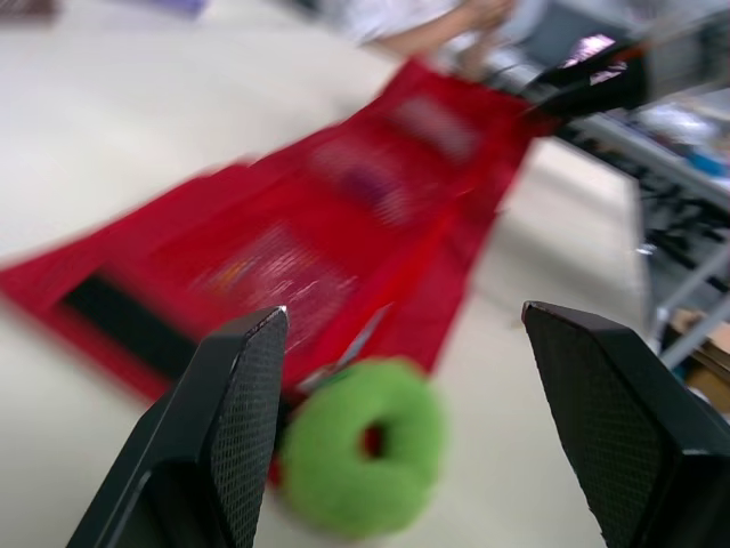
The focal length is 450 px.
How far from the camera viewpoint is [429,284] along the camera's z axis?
27.0 cm

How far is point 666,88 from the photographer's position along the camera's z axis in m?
0.344

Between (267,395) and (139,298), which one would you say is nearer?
(267,395)

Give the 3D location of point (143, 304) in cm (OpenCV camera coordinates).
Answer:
(-9.1, 1.2, 18.2)

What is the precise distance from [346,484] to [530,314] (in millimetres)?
87

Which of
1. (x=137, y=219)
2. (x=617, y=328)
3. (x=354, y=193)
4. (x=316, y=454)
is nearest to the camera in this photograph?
(x=617, y=328)

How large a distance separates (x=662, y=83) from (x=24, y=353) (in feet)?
1.421

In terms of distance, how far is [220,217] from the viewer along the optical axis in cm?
24.3

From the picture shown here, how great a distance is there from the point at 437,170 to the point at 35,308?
0.992ft

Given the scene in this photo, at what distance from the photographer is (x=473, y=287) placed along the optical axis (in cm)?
30.0

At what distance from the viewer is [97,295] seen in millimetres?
178

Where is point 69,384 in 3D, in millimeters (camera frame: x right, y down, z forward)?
(-105, 38, 156)

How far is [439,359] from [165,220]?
157 millimetres

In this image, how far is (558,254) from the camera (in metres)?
0.382

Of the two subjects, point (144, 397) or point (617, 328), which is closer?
point (617, 328)

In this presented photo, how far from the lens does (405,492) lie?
5.98 inches

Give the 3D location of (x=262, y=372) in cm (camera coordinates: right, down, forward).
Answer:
(-1.9, 1.8, 8.4)

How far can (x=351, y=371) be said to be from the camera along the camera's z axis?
17.4cm

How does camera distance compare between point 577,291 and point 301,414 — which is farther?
point 577,291

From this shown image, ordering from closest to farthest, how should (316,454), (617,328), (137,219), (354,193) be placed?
(617,328) → (316,454) → (137,219) → (354,193)

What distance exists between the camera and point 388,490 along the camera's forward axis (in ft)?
0.493

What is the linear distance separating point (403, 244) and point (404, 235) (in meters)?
0.011
